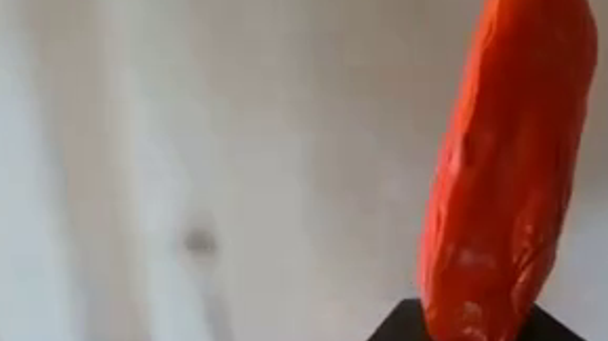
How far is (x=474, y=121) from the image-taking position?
7.6 cm

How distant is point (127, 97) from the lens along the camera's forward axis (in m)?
0.148

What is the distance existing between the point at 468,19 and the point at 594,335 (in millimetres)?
66

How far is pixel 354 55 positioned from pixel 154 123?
0.047 meters

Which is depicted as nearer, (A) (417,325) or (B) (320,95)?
(A) (417,325)

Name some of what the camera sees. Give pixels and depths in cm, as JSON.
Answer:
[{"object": "long red-orange pepper", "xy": [505, 230], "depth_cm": 7.8}]

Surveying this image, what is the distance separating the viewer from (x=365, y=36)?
121 mm

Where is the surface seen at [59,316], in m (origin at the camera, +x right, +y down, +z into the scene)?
(-0.062, 0.038, 0.185)

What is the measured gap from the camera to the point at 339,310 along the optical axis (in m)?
0.148

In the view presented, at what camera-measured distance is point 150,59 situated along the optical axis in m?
0.142

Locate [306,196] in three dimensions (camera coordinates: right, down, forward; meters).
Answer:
(0.001, 0.005, 0.140)

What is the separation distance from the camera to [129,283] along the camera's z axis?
170 millimetres

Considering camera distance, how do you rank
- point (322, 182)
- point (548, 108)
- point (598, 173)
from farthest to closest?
point (322, 182)
point (598, 173)
point (548, 108)

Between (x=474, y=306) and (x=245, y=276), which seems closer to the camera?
(x=474, y=306)

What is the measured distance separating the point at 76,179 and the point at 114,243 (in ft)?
0.054

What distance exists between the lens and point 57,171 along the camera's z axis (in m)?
0.165

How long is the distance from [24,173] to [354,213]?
81 millimetres

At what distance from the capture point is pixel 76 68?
15.0 cm
